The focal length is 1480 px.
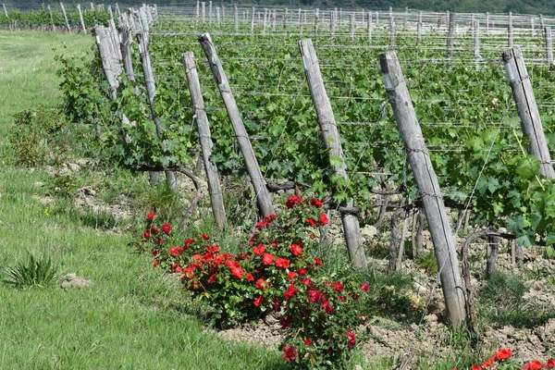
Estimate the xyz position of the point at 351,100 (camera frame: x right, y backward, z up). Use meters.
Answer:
(0.71, -14.05, 0.80)

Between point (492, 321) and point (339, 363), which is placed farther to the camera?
point (492, 321)

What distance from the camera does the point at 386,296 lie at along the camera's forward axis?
34.8ft

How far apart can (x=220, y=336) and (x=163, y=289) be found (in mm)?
1322

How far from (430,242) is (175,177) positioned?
2803 millimetres

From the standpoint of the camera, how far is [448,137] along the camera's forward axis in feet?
39.6

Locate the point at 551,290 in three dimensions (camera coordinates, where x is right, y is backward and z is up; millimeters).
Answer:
(2170, -11705, -838)

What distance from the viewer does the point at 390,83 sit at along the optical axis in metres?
9.73

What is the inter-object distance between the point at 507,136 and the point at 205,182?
665 centimetres

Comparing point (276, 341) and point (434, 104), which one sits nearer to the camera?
point (276, 341)

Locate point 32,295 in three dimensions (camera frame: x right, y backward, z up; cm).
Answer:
(-162, -981, -73)

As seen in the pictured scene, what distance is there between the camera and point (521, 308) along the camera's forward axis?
1062 cm

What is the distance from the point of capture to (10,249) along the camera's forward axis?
459 inches

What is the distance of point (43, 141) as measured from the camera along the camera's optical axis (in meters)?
20.1

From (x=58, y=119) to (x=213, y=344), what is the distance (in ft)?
38.2

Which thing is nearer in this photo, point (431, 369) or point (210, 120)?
point (431, 369)

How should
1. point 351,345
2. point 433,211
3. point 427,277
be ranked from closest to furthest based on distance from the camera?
point 351,345
point 433,211
point 427,277

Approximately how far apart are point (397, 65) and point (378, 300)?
1.84m

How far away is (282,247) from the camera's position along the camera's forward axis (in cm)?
950

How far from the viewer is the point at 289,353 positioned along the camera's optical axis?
7.71 meters

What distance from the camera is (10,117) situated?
82.6 feet

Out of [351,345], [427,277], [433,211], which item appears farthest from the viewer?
[427,277]

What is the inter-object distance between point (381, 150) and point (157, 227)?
235 cm
